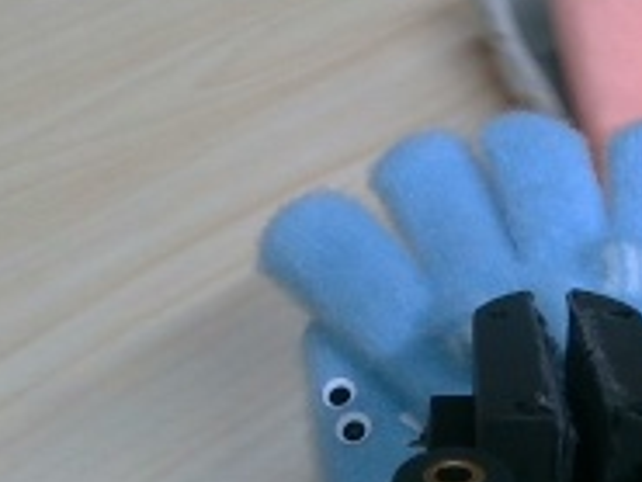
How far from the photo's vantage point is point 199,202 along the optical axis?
0.748ft

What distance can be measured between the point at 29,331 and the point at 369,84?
4.85 inches

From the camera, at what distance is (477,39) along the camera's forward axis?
262 mm

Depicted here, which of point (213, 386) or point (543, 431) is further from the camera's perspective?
point (213, 386)

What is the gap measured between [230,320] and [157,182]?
0.169 ft

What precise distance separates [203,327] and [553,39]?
0.131 meters

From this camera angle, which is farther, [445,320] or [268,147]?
[268,147]

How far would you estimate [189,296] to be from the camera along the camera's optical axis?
0.211m

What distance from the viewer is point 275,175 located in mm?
232

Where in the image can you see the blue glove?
[515, 223]

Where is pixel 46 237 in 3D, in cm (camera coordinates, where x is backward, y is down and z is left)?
(-22.4, 0.0, 7.2)

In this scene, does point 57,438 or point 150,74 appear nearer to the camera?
point 57,438

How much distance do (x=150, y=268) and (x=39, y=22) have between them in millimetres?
104

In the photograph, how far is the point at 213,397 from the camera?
0.194 m

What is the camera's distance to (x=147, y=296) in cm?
21.2

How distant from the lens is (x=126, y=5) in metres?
0.274

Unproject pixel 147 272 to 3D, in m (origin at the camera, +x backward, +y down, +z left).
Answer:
(-0.216, 0.009, 0.045)

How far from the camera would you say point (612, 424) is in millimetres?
72
